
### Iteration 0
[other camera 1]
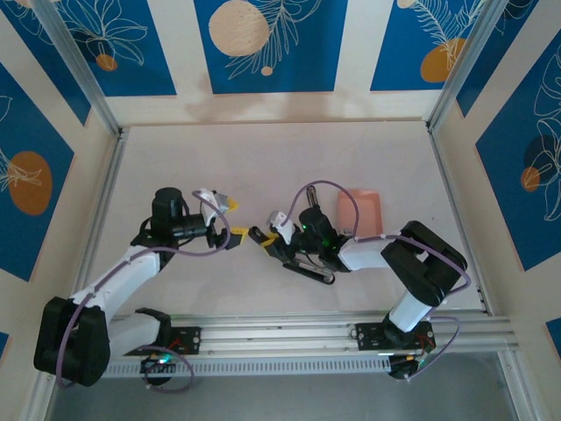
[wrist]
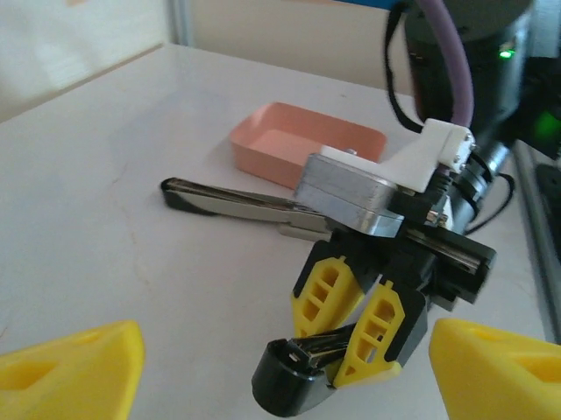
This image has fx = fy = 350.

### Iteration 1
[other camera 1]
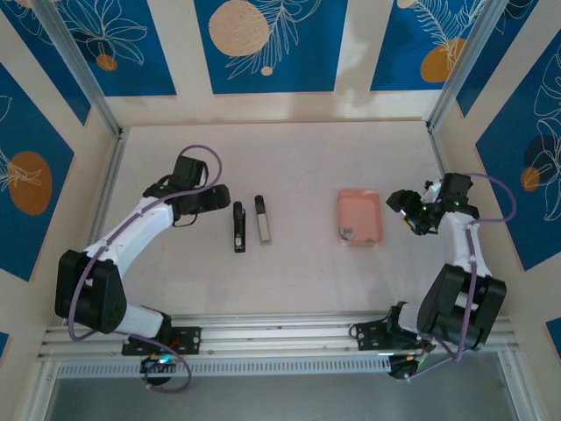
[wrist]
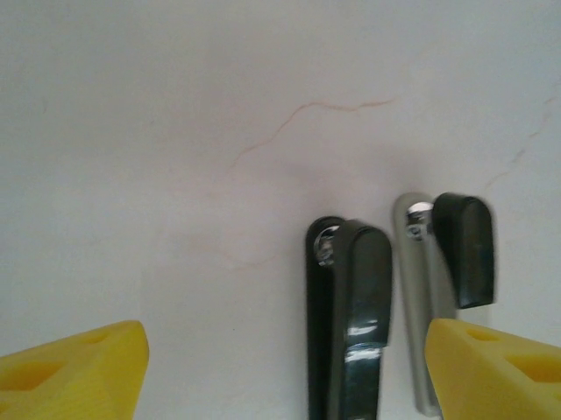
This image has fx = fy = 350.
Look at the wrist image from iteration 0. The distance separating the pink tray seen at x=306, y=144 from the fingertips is 42.5 cm.
